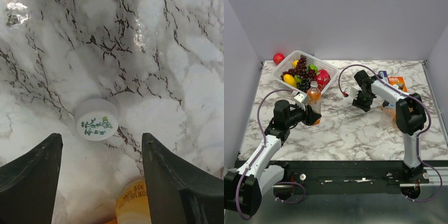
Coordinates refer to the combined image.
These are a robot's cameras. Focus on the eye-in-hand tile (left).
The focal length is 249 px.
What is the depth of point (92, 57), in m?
0.146
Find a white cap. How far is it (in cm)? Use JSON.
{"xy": [97, 119], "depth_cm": 16.3}
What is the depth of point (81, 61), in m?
0.147
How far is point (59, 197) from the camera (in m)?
0.236
